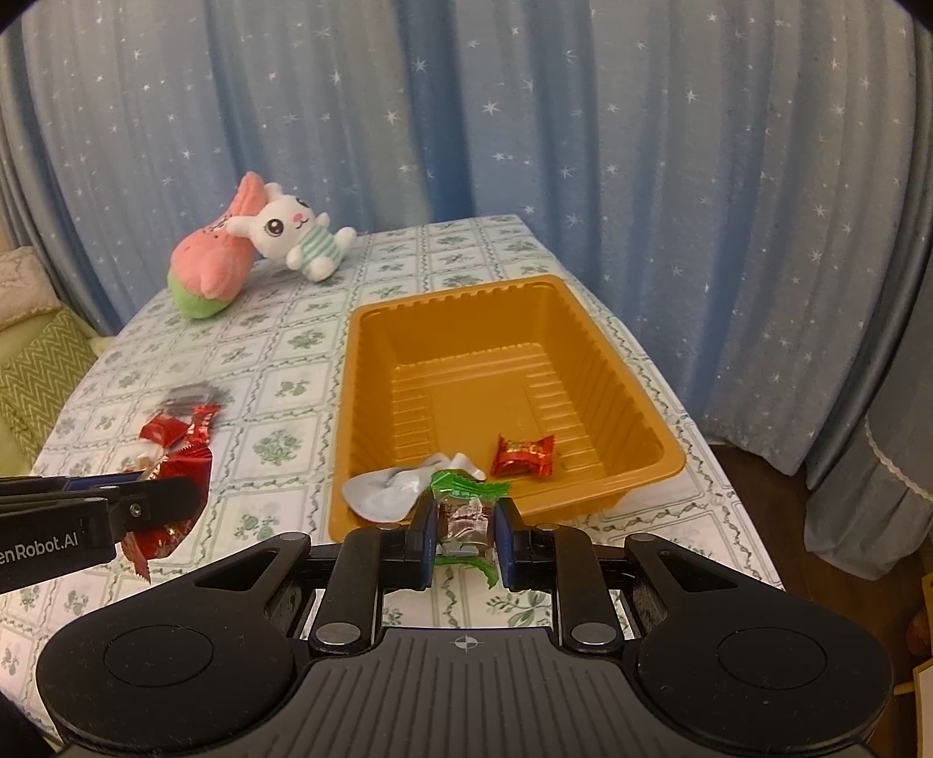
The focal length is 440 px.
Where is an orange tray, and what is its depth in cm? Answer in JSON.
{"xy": [452, 369], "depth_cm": 43.5}
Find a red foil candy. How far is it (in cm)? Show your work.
Position in the image: (513, 459)
Endpoints: (495, 455), (553, 455)
Apparent size = 553 − 495 = 58 px
Real size ≈ 4.3 cm
Distance = focal length × real size ÷ apparent size = 440 × 4.3 ÷ 58 = 32.6 cm
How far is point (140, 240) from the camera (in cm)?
94.4
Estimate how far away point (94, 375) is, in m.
0.54
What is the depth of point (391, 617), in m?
0.25
